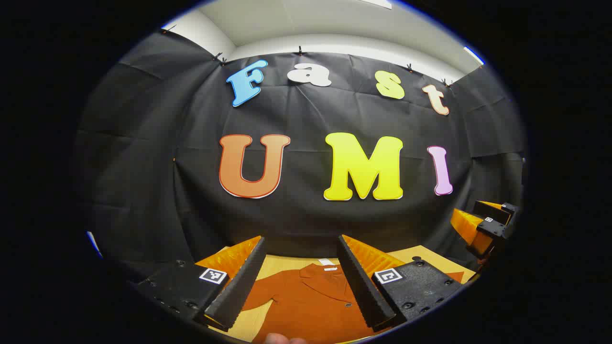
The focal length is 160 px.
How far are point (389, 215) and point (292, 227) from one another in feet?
1.332

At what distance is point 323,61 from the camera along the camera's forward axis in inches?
25.06

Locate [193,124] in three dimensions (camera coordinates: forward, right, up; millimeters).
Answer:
(588, -564, 297)

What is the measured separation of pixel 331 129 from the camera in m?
0.600

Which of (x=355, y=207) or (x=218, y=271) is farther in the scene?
(x=355, y=207)

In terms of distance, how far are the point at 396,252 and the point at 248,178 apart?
2.705 feet

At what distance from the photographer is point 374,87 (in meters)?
0.627

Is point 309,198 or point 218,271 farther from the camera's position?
point 309,198

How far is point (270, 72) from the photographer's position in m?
0.632

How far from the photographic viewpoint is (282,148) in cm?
60.2

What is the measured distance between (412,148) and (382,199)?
1.028 ft

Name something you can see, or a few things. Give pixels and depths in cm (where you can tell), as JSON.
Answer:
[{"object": "rust-orange collared garment", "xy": [306, 301]}, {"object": "light wooden table", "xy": [282, 265], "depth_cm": 54.3}]

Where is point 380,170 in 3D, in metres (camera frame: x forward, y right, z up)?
(0.565, 0.308, 0.022)

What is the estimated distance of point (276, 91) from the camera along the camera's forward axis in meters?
0.625

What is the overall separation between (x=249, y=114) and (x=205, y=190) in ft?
1.453

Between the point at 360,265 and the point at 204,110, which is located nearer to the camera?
the point at 360,265

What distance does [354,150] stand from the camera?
0.581 metres

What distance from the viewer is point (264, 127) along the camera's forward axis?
0.617 m
